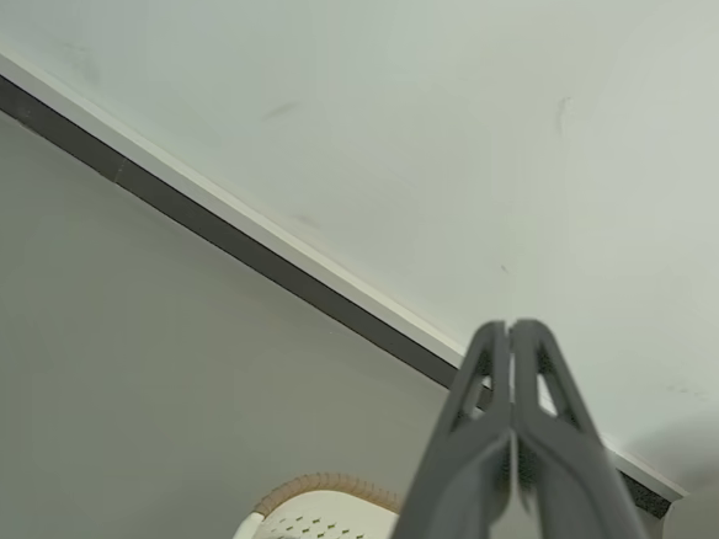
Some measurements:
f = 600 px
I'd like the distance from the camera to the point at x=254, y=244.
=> 736 millimeters
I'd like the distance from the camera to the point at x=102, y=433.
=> 560 millimeters
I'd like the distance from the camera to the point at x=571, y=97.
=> 533 millimeters
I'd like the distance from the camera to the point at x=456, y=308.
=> 719 millimeters
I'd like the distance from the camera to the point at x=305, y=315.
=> 758 millimeters
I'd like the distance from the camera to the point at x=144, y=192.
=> 733 millimeters
